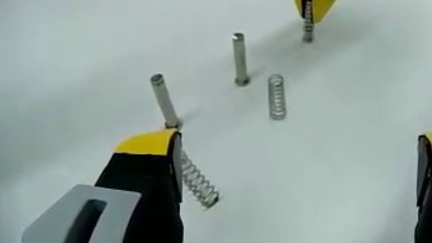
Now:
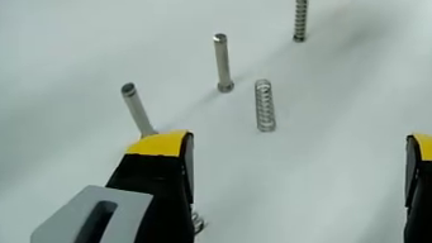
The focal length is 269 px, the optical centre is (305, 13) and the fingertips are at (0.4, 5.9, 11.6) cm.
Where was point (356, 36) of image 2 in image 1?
[364, 36]
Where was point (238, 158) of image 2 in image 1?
[253, 143]
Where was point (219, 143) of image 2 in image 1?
[236, 131]
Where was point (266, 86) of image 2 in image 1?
[279, 80]
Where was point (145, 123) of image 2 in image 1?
[170, 111]
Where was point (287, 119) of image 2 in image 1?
[297, 109]
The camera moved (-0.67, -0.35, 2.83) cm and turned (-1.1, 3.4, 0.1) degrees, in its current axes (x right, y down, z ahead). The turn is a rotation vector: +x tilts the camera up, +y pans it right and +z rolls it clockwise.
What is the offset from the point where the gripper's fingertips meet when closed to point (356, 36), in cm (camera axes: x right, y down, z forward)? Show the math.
Match in image 1: (364, 36)
Lens distortion: small
With the camera's turn undone = (364, 36) rotated by (1.1, -3.4, -0.1) degrees = (347, 30)
Parallax in x = 347 - 356 = -9 px, too small to triangulate
Depth: about 35.5 cm
Right of the camera: about 6.9 cm
Down from the camera: about 3.0 cm
Offset = (right, down, depth) - fingertips = (6.9, 3.0, 35.5) - (0.4, 5.9, 11.6) = (6.5, -2.9, 23.9) cm
Is that point where the fingertips would close? no
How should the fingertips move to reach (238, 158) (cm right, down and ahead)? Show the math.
Match in image 1: (253, 143)
Lens distortion: too large to triangulate
Depth: about 17.7 cm
Right of the camera: about -5.0 cm
Down from the camera: about 11.0 cm
Offset = (right, down, depth) - fingertips = (-5.0, 11.0, 17.7) - (0.4, 5.9, 11.6) = (-5.4, 5.1, 6.1) cm
Is that point where the fingertips would close? no
